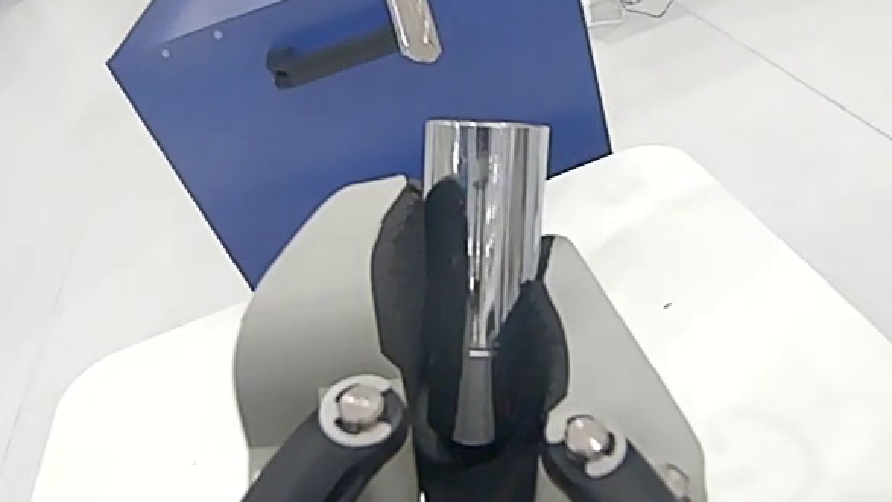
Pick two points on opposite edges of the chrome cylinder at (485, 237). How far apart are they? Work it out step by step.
Physical size ≈ 5.2 cm
Edges: (480, 445), (488, 121)
Apparent size = √((488 − 480)² + (445 − 121)²) = 324 px
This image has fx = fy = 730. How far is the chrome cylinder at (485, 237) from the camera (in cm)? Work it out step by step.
Depth = focal length × physical size ÷ apparent size = 730 × 5.2 ÷ 324 = 11.7 cm
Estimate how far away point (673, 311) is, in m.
0.512
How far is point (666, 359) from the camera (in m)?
0.481
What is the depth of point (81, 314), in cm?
186.4
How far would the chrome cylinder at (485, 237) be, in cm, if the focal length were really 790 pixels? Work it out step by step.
Depth = focal length × physical size ÷ apparent size = 790 × 5.2 ÷ 324 = 12.7 cm
